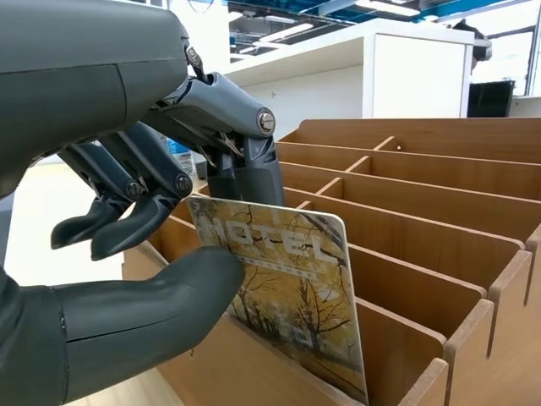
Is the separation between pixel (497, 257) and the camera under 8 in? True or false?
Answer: true
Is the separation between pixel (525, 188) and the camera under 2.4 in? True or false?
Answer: false
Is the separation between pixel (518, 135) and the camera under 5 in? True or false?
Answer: false
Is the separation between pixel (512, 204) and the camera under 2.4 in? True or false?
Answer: false
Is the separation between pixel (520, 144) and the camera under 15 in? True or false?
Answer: true
